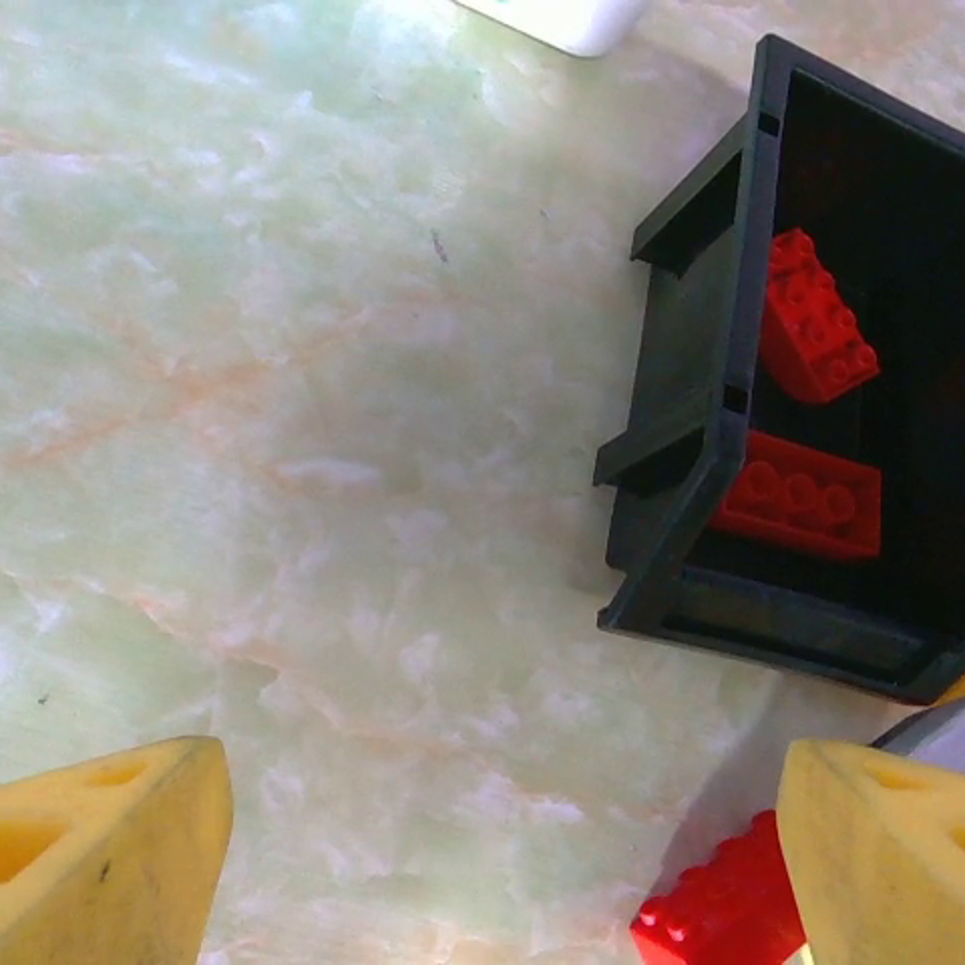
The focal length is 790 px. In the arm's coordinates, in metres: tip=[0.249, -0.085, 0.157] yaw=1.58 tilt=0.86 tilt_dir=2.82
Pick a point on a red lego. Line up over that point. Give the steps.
Red lego: at (728, 913)
Where the gripper would land: (325, 719)
Offset right in the picture ≈ 0.117 m
Offset up in the picture ≈ -0.053 m
Picture right, in the arm's axes = (cos(yaw), sin(yaw)) = (cos(1.58), sin(1.58)) = (-0.009, 1.000)
Picture up, in the arm's axes = (-sin(yaw), cos(yaw)) = (-1.000, -0.009)
Move = offset right · picture right + offset up · picture up = 0.117 · (-0.009, 1.000) + (-0.053) · (-1.000, -0.009) = (0.052, 0.117) m
New position = tip + move = (0.249, -0.085) + (0.052, 0.117) = (0.301, 0.032) m
Length of the move = √(0.052² + 0.117²) = 0.128 m
Lined up to begin with (within 0.02 m)? 0.128 ≥ 0.02, so no
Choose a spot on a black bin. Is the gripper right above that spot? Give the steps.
Black bin: at (933, 226)
Where the gripper would land: (325, 719)
Offset right in the picture ≈ 0.198 m
Offset up in the picture ≈ 0.174 m
Picture right, in the arm's axes = (cos(yaw), sin(yaw)) = (cos(1.58), sin(1.58)) = (-0.009, 1.000)
Picture up, in the arm's axes = (-sin(yaw), cos(yaw)) = (-1.000, -0.009)
Move = offset right · picture right + offset up · picture up = 0.198 · (-0.009, 1.000) + 0.174 · (-1.000, -0.009) = (-0.176, 0.196) m
New position = tip + move = (0.249, -0.085) + (-0.176, 0.196) = (0.073, 0.111) m
Length of the move = √((-0.176)² + 0.196²) = 0.263 m
Lined up (within 0.02 m)? 0.263 ≥ 0.02, so no
